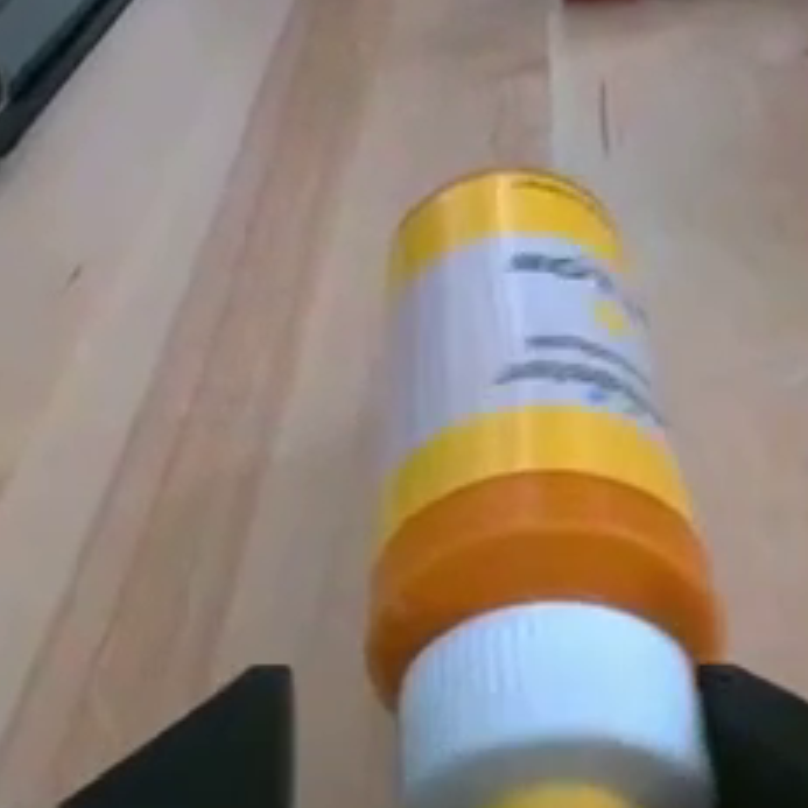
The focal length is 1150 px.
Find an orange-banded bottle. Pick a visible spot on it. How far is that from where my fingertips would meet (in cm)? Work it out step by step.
Where the fingertips would meet: at (520, 727), depth ≈ 10.9 cm
Orange-banded bottle: at (540, 631), depth ≈ 9.4 cm
Forward = object depth - fingertip depth = 9.4 - 10.9 = -1.5 cm
Right of the fingertips ≈ 0.0 cm
Down from the fingertips ≈ -1.0 cm
Distance = √(forward² + right² + down²) = √((-1.5)² + 0.0² + (-1.0)²) = 1.8 cm
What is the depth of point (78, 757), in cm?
13.8
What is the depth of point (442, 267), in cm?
13.7
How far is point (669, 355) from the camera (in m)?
0.176
